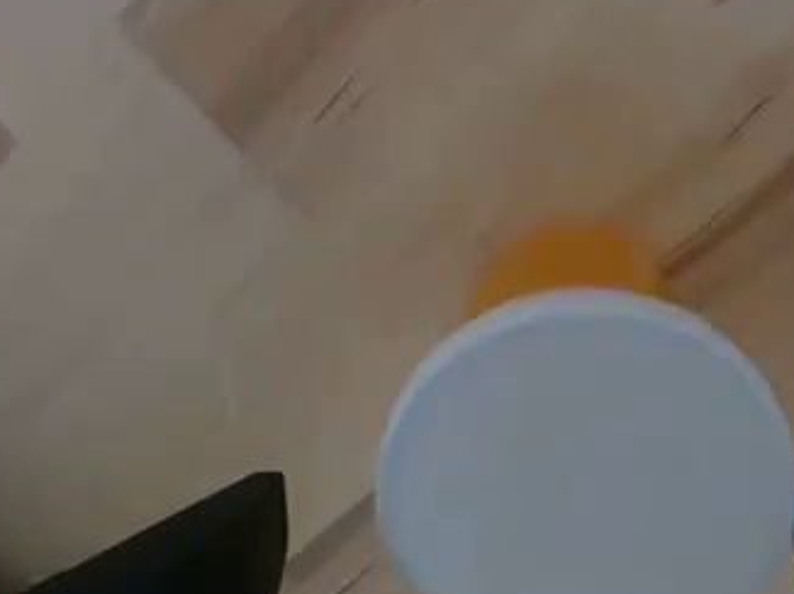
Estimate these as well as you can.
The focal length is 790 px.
how far left right up down to get on the white cap at <593, 468>
(in centimeters) Tell me briefly.
You'd go 0.2 centimetres to the right and 1.8 centimetres up.

